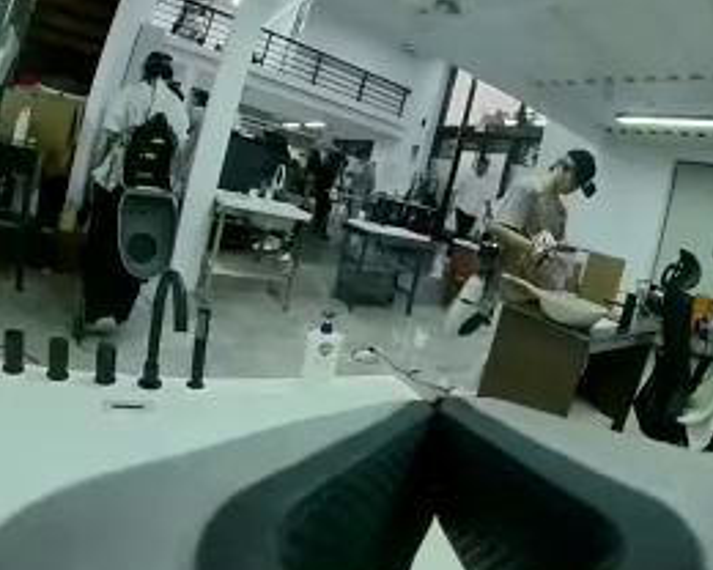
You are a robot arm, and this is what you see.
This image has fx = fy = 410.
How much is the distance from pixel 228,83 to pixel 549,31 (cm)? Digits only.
263.9
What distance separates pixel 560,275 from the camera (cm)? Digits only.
171.1
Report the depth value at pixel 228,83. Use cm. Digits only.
275.5
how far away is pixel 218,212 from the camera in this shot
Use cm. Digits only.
298.7
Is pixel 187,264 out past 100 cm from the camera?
yep
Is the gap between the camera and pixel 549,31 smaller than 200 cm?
nope
